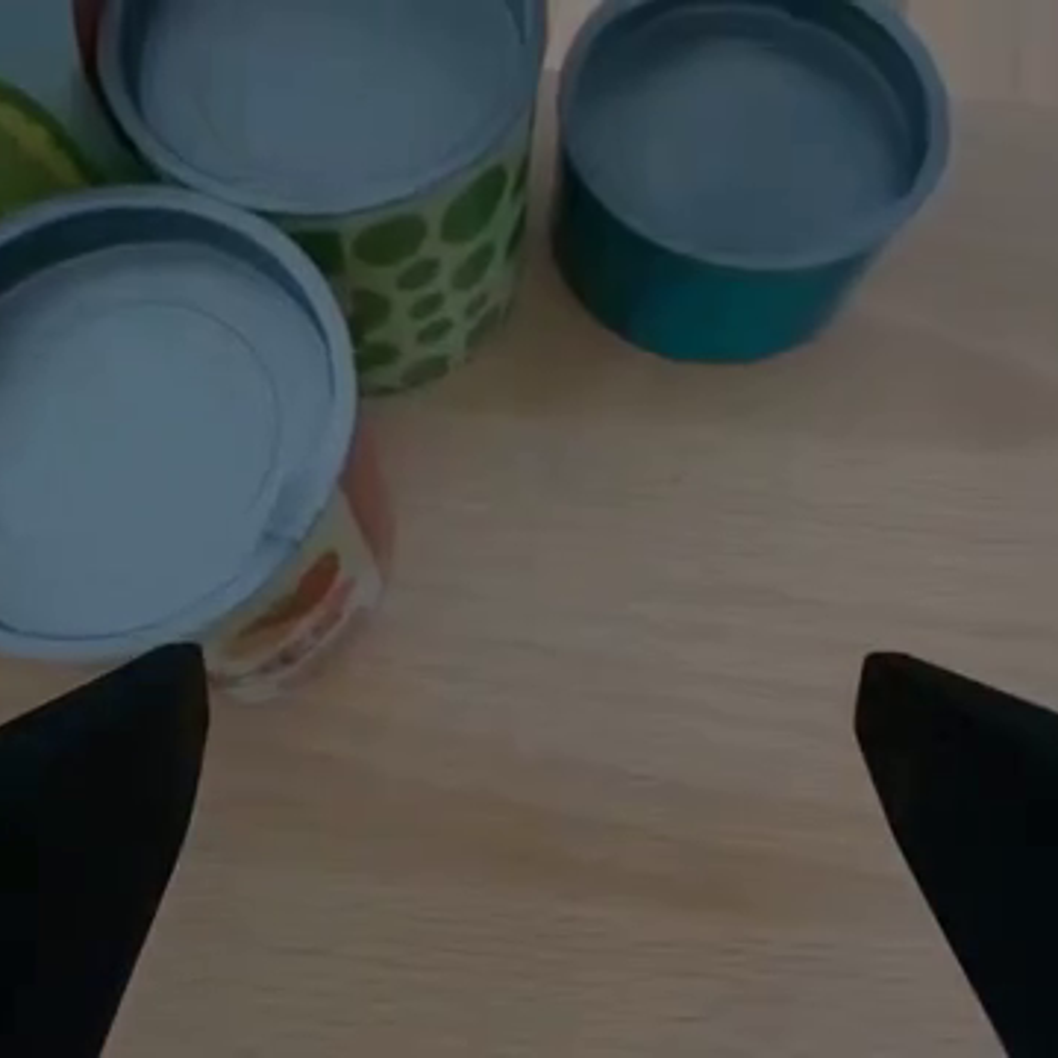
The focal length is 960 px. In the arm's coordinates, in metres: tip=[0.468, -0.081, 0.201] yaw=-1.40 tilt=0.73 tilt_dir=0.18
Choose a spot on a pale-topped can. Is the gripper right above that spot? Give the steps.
Pale-topped can: pixel (110, 412)
Spot straight below the gripper: (533, 774)
Gap right in the picture ≈ -0.057 m
Gap up in the picture ≈ 0.039 m
Picture right, in the arm's axes = (cos(yaw), sin(yaw)) = (cos(-1.40), sin(-1.40)) = (0.170, -0.985)
Picture up, in the arm's axes = (-sin(yaw), cos(yaw)) = (0.985, 0.170)
Move = gap right · picture right + gap up · picture up = -0.057 · (0.170, -0.985) + 0.039 · (0.985, 0.170) = (0.029, 0.063) m
Target = tip + move = (0.468, -0.081) + (0.029, 0.063) = (0.497, -0.018) m
Length of the move = √(0.029² + 0.063²) = 0.069 m
Lined up (within 0.02 m)? 0.069 ≥ 0.02, so no
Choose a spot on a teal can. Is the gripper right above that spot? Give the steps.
Teal can: pixel (742, 148)
Spot straight below the gripper: (533, 774)
Gap right in the picture ≈ 0.038 m
Gap up in the picture ≈ 0.102 m
Picture right, in the arm's axes = (cos(yaw), sin(yaw)) = (cos(-1.40), sin(-1.40)) = (0.170, -0.985)
Picture up, in the arm's axes = (-sin(yaw), cos(yaw)) = (0.985, 0.170)
Move = gap right · picture right + gap up · picture up = 0.038 · (0.170, -0.985) + 0.102 · (0.985, 0.170) = (0.107, -0.020) m
Target = tip + move = (0.468, -0.081) + (0.107, -0.020) = (0.575, -0.101) m
Length of the move = √(0.107² + (-0.020)²) = 0.109 m
Lined up (within 0.02 m)? 0.109 ≥ 0.02, so no
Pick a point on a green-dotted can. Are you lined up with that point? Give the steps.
Green-dotted can: pixel (374, 177)
Spot straight below the gripper: (533, 774)
Gap right in the picture ≈ -0.024 m
Gap up in the picture ≈ 0.075 m
Picture right, in the arm's axes = (cos(yaw), sin(yaw)) = (cos(-1.40), sin(-1.40)) = (0.170, -0.985)
Picture up, in the arm's axes = (-sin(yaw), cos(yaw)) = (0.985, 0.170)
Move = gap right · picture right + gap up · picture up = -0.024 · (0.170, -0.985) + 0.075 · (0.985, 0.170) = (0.070, 0.036) m
Target = tip + move = (0.468, -0.081) + (0.070, 0.036) = (0.538, -0.045) m
Length of the move = √(0.070² + 0.036²) = 0.079 m
Lined up (within 0.02 m)? 0.079 ≥ 0.02, so no
